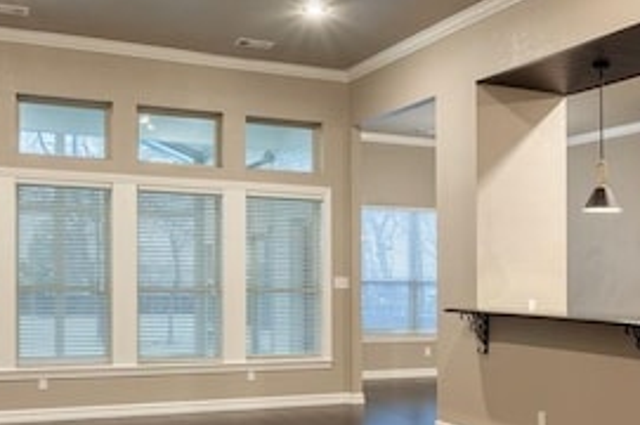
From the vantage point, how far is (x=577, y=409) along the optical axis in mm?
5308

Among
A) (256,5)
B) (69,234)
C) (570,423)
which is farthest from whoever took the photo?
(69,234)

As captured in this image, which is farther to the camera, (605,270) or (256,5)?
(605,270)

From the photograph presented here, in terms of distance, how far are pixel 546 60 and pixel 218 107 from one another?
352cm

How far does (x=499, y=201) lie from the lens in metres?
6.45

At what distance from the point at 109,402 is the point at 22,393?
2.41 ft

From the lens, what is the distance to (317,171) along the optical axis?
28.3 ft

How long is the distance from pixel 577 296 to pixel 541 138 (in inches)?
204

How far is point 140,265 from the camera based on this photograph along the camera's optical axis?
25.8 feet

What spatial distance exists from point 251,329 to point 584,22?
14.5 ft

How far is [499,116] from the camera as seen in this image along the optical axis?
6481 mm

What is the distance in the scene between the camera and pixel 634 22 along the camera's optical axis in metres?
4.84

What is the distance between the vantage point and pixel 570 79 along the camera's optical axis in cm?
622

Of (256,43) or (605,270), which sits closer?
(256,43)

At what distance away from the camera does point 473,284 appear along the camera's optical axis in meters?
6.39

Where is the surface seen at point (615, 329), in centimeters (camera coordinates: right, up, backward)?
(182, -72, -509)

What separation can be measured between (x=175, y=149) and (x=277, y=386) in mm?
2464

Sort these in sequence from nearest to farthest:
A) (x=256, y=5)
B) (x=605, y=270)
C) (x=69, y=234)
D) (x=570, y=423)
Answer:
(x=570, y=423) < (x=256, y=5) < (x=69, y=234) < (x=605, y=270)

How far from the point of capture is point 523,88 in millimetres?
6565

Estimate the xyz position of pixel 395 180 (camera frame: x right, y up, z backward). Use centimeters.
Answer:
(97, 40, -1078)

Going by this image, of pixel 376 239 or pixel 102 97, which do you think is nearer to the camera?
pixel 102 97

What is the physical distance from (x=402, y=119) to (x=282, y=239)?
211cm

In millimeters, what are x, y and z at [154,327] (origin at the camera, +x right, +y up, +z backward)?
(-1510, -1063, -7910)
